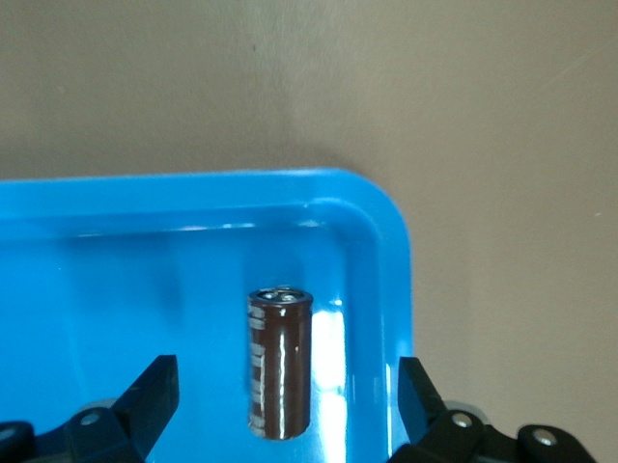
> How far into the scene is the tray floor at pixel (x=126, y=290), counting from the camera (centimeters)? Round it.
18cm
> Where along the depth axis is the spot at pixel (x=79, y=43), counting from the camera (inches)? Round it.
7in
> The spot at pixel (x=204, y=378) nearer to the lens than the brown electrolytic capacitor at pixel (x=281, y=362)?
no
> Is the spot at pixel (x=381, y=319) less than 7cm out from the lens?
no
